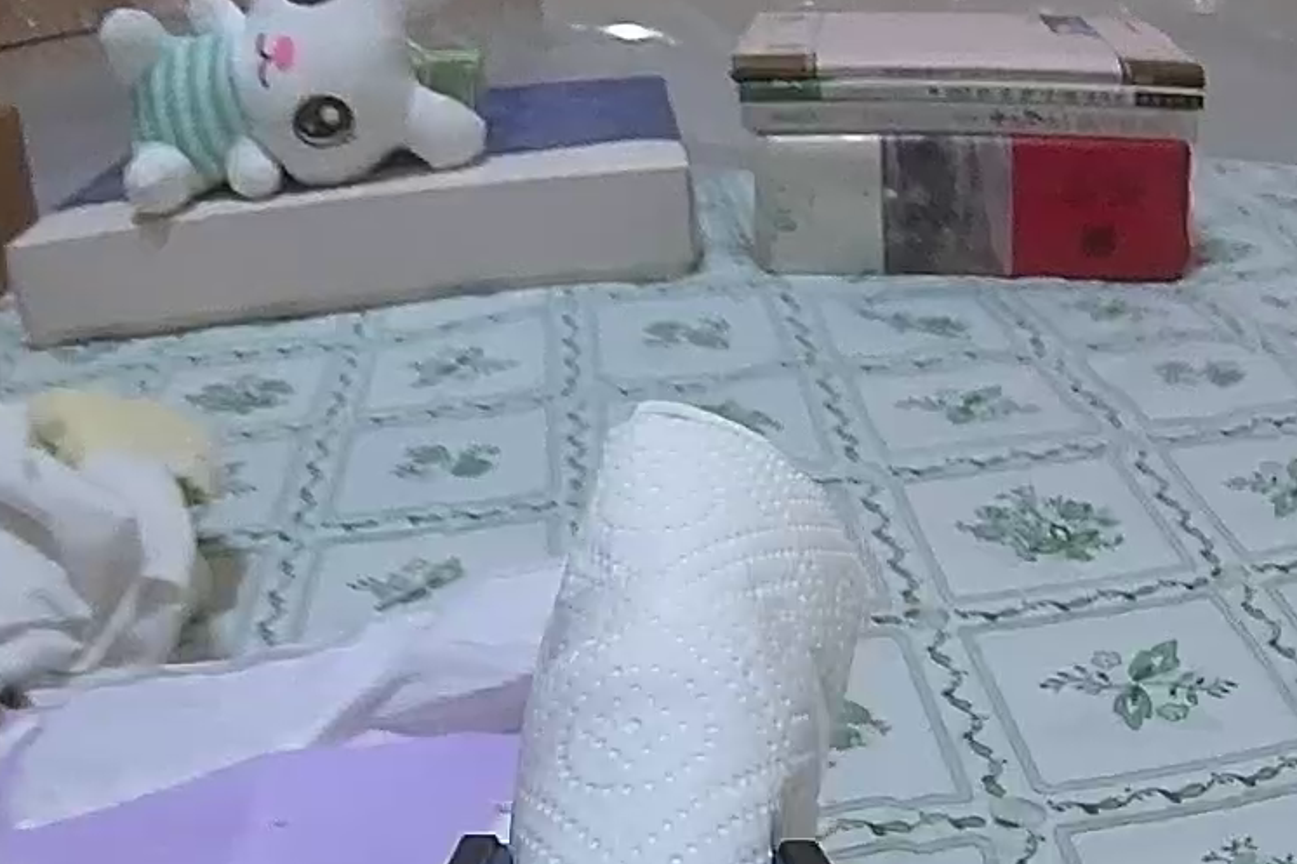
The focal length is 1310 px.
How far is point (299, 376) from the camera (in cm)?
56.6
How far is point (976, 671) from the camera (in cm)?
35.2
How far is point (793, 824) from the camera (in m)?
0.141
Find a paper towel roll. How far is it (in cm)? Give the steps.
Position in the image: (696, 680)
Endpoints: (521, 735), (821, 774)
Size in pixels = √((821 − 521)² + (774 − 735)²) = 303 px
Actual size ≈ 3.5 cm
Depth = focal length × actual size / size in pixels = 1310 × 3.5 / 303 = 15.1 cm
